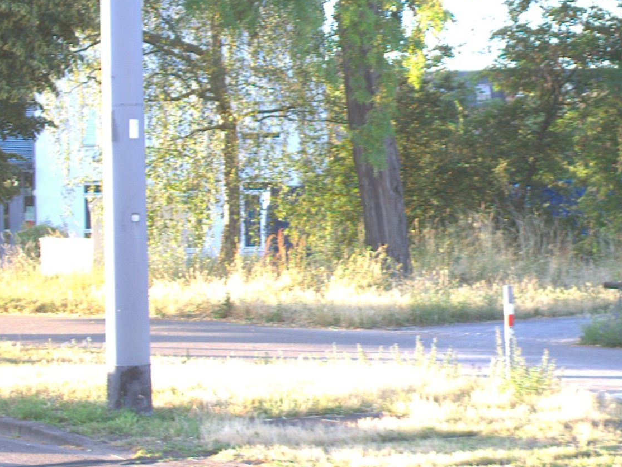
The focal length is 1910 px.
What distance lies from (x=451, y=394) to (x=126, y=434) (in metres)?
3.13

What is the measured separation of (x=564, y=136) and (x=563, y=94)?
1.21 meters

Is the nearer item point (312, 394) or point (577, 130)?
point (312, 394)

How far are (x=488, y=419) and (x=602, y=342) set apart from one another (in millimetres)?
7614

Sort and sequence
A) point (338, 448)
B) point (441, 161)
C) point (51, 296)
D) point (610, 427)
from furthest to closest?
point (441, 161)
point (51, 296)
point (610, 427)
point (338, 448)

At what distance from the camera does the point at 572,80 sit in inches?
1468

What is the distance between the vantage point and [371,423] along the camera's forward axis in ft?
46.3

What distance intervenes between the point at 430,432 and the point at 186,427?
68.6 inches

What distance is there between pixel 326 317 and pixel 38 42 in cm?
704

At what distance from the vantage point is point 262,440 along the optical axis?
13202mm

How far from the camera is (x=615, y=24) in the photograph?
33786 mm

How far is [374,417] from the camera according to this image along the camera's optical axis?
14.9 meters

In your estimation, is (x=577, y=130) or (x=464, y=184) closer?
(x=577, y=130)

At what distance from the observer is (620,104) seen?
3496 cm

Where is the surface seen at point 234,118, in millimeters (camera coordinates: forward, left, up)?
(35292, 1405, 2107)

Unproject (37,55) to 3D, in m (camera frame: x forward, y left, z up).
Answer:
(19.75, 2.81, 1.82)

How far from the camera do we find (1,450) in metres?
13.1

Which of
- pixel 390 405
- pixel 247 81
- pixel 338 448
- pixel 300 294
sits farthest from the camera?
pixel 247 81

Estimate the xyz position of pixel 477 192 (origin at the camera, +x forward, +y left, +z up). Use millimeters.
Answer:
(37682, -3277, 796)

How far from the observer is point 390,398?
15545 mm

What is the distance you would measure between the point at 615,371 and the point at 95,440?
21.8ft

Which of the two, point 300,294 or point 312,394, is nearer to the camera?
point 312,394

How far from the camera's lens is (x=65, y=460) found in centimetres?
1248
